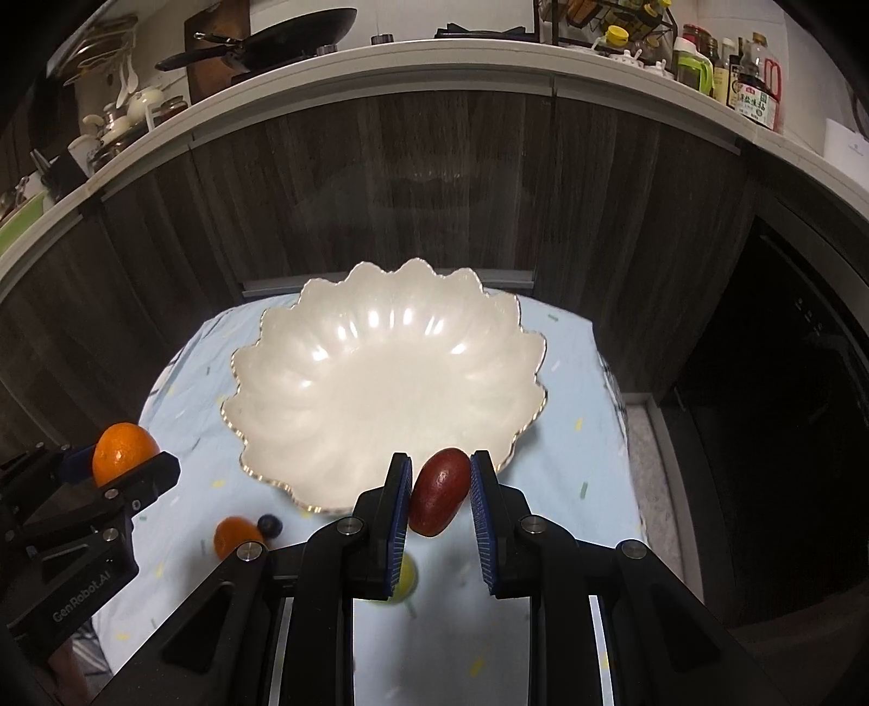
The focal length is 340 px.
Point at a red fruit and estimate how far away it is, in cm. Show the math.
Location: (439, 492)
Endpoints: (416, 479), (461, 503)
Size in pixels = √((461 − 416)² + (503 − 479)²) = 51 px
Real size ≈ 1.7 cm
Depth = focal length × real size / size in pixels = 340 × 1.7 / 51 = 11.3 cm
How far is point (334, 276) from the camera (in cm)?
57.7
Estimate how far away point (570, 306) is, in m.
0.601
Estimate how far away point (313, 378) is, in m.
0.340
